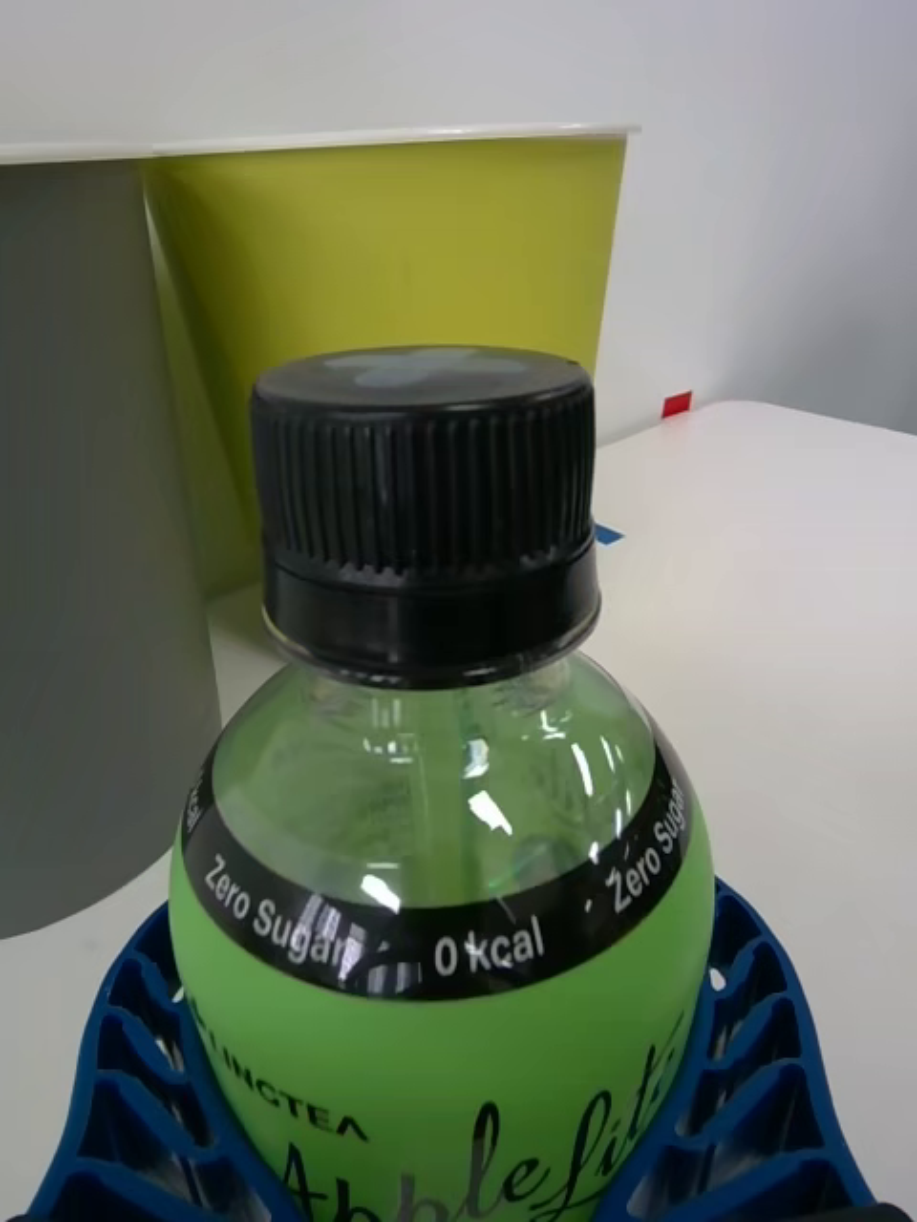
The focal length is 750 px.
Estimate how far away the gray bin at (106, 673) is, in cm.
24.0
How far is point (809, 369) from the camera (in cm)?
80.6
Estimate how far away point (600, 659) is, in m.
0.39
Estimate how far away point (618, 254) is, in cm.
56.9
